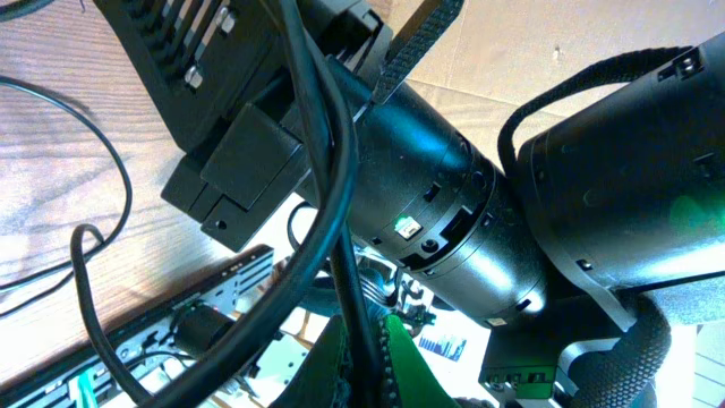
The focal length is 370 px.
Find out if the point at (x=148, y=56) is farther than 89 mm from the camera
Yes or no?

Yes.

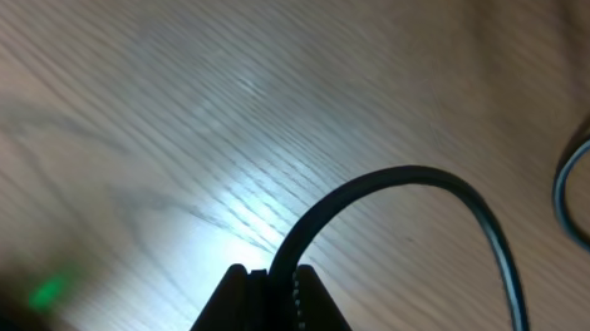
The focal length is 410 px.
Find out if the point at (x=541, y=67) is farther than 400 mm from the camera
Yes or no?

No.

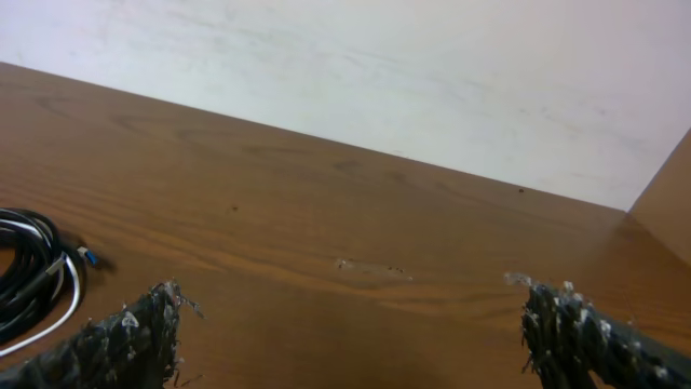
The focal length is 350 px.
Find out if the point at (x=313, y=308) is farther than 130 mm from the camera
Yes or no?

Yes.

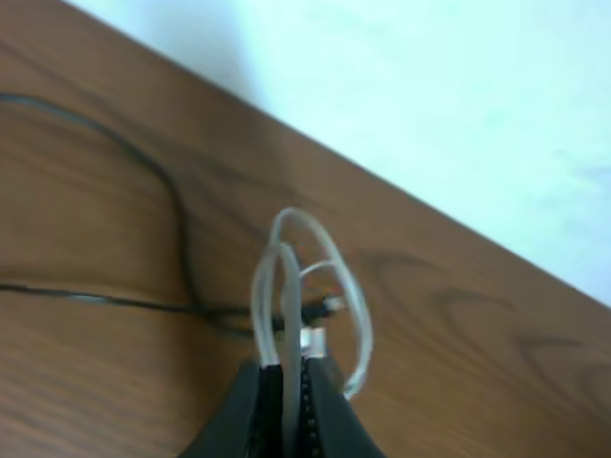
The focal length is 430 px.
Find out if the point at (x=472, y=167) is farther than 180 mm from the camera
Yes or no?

Yes.

